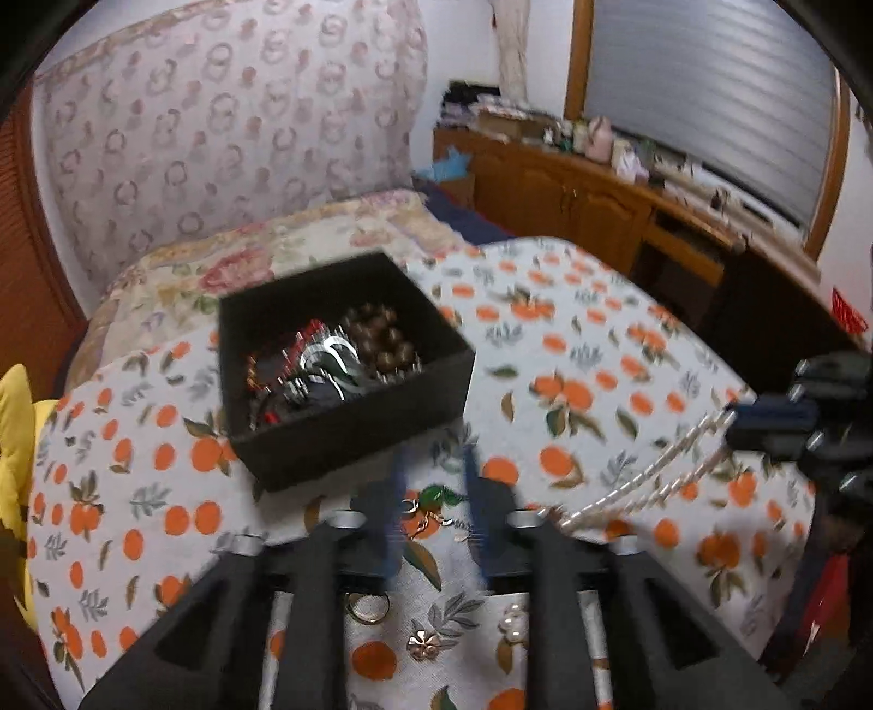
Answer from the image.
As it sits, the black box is 5.6 centimeters tall.
